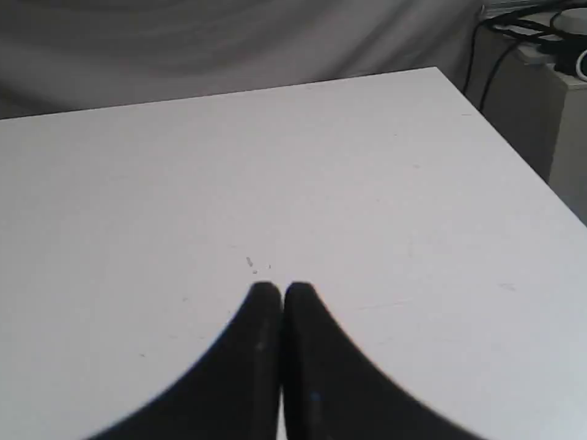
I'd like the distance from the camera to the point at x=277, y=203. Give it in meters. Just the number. 0.390
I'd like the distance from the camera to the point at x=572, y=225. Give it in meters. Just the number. 0.350
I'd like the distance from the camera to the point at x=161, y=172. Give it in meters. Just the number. 0.434
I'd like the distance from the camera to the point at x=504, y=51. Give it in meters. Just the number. 0.744
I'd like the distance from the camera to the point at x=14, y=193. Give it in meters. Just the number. 0.422
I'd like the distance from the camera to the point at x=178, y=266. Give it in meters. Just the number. 0.342
